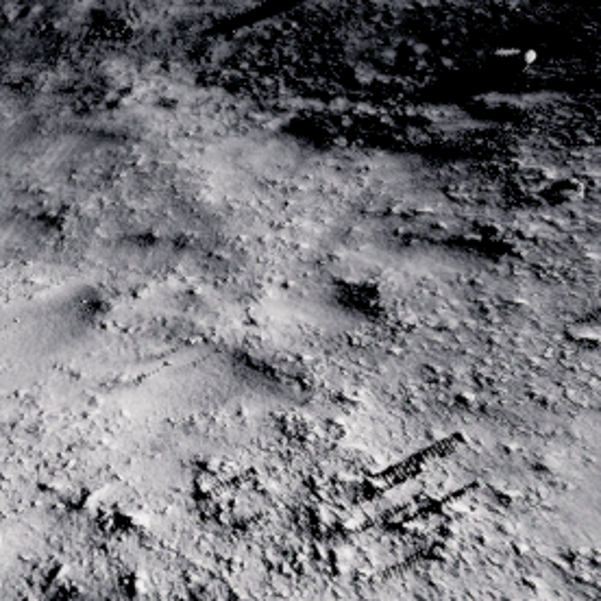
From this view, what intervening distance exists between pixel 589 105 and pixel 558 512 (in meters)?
5.95

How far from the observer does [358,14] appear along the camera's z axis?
41.0ft

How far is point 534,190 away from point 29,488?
4.74 meters

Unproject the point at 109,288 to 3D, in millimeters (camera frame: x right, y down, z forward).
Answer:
(-1510, -75, 5428)

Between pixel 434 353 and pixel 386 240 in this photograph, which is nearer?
pixel 434 353

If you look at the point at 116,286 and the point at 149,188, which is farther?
the point at 149,188

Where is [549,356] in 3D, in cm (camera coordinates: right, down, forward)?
(130, 34, 399)

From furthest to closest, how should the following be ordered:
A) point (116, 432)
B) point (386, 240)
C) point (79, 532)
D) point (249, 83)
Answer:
1. point (249, 83)
2. point (386, 240)
3. point (116, 432)
4. point (79, 532)

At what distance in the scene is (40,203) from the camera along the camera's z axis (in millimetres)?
7413

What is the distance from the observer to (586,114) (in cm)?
772

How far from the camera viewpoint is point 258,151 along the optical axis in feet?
25.9

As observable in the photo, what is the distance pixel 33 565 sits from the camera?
2.44m

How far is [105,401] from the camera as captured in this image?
365cm

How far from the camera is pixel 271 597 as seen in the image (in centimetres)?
237

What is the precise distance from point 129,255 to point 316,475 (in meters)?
3.57

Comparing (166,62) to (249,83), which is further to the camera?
(166,62)

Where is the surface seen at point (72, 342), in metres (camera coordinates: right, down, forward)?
(-1.50, 0.28, 4.43)

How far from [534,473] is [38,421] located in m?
2.40

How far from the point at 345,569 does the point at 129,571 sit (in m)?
0.82

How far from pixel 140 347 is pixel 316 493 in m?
1.82

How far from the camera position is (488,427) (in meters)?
3.46

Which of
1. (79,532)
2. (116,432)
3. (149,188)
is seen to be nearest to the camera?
(79,532)

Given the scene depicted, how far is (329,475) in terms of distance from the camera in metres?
3.10
